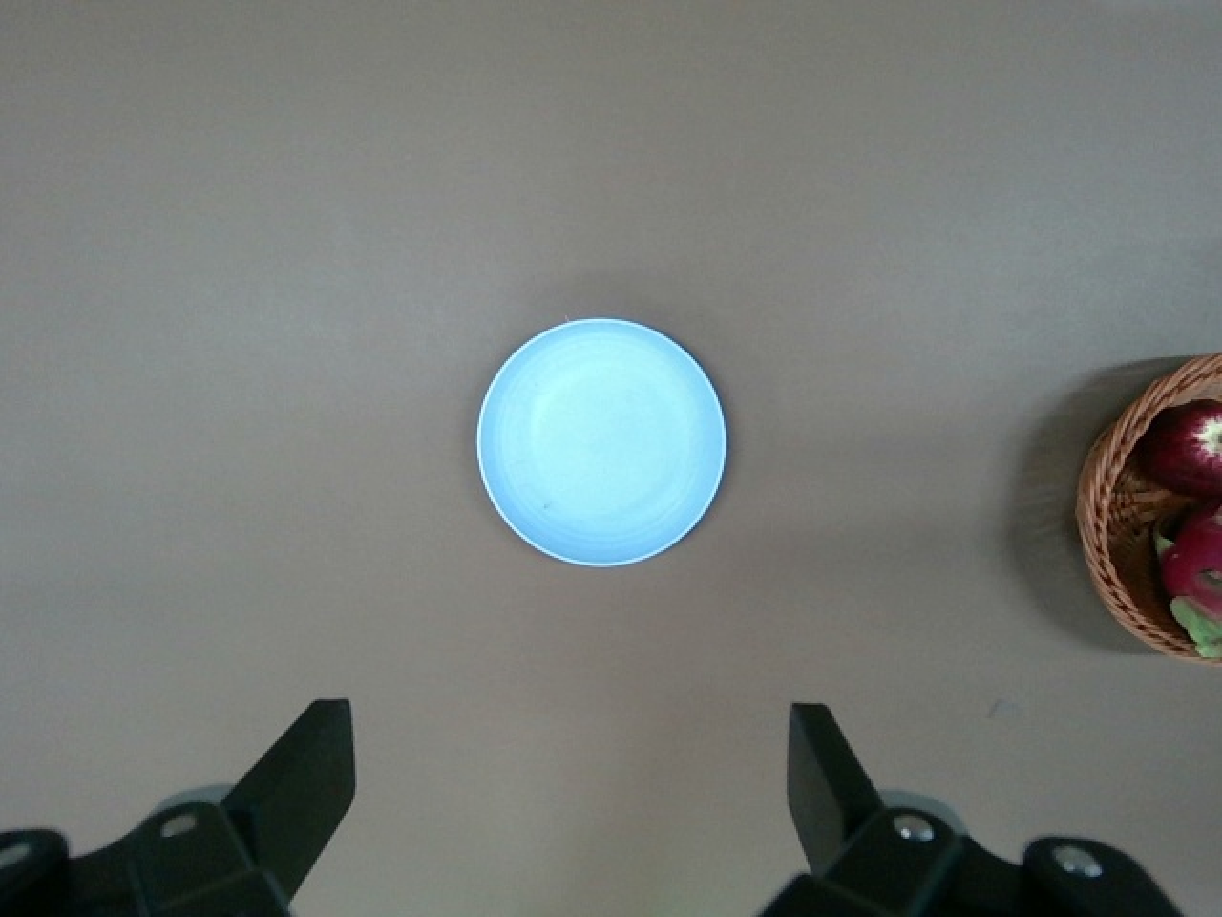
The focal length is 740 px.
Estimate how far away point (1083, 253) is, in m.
0.59
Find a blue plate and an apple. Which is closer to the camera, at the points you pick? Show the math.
Blue plate: at (602, 444), depth ≈ 60.9 cm
Apple: at (1194, 449), depth ≈ 52.5 cm
Compare the depths: 52.5 < 60.9
Closer: apple
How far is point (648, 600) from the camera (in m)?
0.63
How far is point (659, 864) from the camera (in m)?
0.66
